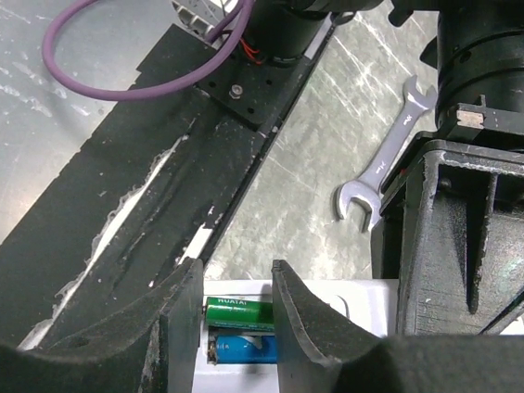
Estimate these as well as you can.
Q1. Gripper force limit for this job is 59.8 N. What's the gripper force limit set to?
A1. 59.8 N

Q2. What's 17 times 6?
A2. 102

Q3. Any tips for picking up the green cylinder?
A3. Grip it gently around its middle and avoid bridging both ends with bare metal.

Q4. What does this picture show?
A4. A close-up from a robot's wrist camera of dark gripper fingers around a green and a blue battery, with a wrench and a purple cable nearby.

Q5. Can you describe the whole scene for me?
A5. Two dark gripper fingers reach over a white tray or surface where a green and a blue battery lie side by side. Behind them are a double open-ended wrench on a scuffed grey surface and a dark strip with torn patches. Black robot hardware and a purple cable fill the upper part of the view.

